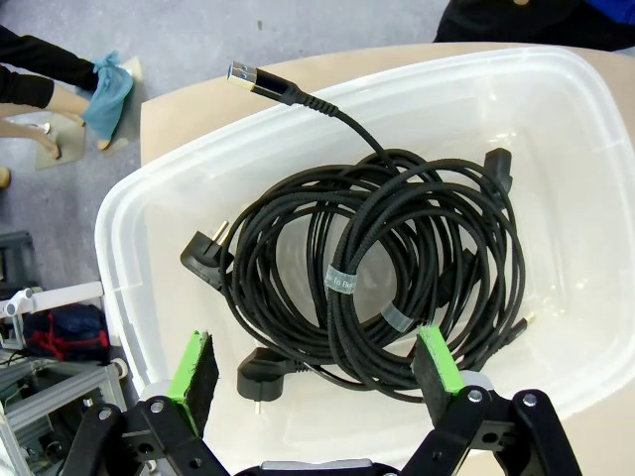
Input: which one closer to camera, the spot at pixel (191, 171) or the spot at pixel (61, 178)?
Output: spot at pixel (191, 171)
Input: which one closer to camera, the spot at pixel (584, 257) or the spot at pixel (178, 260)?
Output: spot at pixel (584, 257)
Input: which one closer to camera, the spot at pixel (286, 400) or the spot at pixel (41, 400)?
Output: spot at pixel (286, 400)
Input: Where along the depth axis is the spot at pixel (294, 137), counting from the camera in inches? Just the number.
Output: 7.9
